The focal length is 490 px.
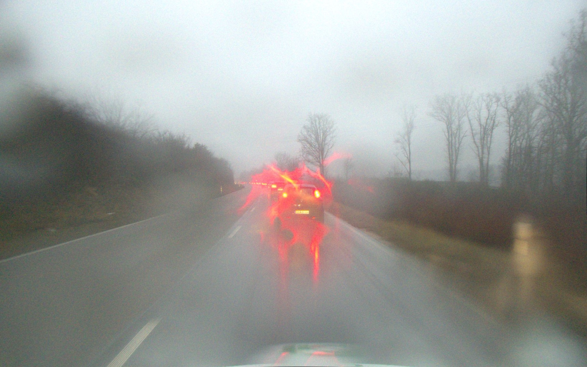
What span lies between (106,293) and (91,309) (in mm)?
848

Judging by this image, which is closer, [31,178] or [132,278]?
[132,278]

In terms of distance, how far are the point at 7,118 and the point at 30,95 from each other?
2161mm

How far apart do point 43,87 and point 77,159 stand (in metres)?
5.22

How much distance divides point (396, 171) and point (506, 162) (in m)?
29.0

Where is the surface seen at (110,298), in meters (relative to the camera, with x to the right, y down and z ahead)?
(-2.50, 1.49, 6.56)

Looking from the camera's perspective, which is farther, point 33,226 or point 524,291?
point 33,226

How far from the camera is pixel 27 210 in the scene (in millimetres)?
17547

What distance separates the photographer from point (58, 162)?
72.3 feet

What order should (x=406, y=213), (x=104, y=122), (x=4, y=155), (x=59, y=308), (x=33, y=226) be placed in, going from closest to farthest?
(x=59, y=308), (x=33, y=226), (x=4, y=155), (x=406, y=213), (x=104, y=122)

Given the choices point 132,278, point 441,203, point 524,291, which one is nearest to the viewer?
point 524,291

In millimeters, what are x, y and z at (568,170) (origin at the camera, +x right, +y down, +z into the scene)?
(10424, -372, 19061)

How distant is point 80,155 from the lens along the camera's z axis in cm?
2573

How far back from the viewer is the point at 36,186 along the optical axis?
818 inches

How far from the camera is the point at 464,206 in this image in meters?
19.1

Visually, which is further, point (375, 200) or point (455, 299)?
point (375, 200)

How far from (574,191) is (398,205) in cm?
1389

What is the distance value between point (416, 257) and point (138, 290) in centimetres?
588

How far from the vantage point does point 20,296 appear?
648 centimetres

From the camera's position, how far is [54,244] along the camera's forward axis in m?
11.8

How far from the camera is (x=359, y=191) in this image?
44159mm

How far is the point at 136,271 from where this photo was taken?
331 inches

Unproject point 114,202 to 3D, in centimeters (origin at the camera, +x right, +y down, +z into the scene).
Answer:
(-965, 108, 2593)
